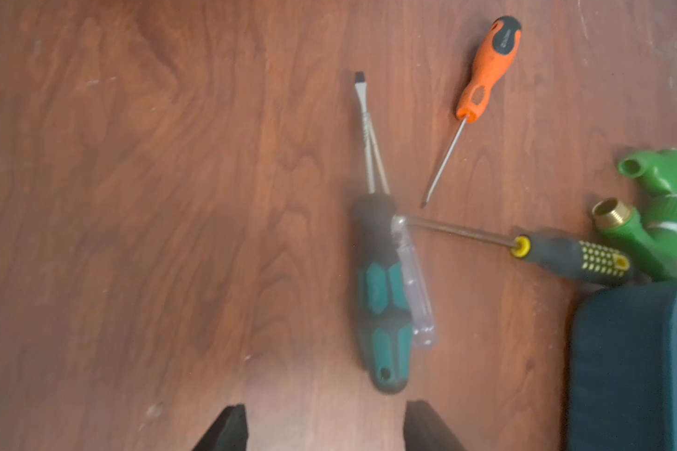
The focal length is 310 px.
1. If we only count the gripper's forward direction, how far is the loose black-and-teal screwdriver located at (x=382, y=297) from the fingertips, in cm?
About 7.0 centimetres.
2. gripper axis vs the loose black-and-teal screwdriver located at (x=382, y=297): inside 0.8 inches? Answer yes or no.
No.
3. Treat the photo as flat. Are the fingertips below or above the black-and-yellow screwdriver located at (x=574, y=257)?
Below.
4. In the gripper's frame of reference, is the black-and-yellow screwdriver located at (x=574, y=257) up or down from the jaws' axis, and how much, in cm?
Down: 2.6 centimetres.
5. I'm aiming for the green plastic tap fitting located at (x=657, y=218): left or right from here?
Right.
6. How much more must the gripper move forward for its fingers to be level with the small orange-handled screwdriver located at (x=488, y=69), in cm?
About 19.1 centimetres.
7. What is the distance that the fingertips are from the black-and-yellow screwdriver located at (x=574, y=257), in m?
About 0.217 metres.
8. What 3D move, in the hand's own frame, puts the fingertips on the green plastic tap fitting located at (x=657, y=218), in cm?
Right: 28.8 centimetres; down: 2.5 centimetres; forward: 18.7 centimetres.
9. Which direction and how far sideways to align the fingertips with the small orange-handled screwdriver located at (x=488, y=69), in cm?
Right: 11.6 centimetres.
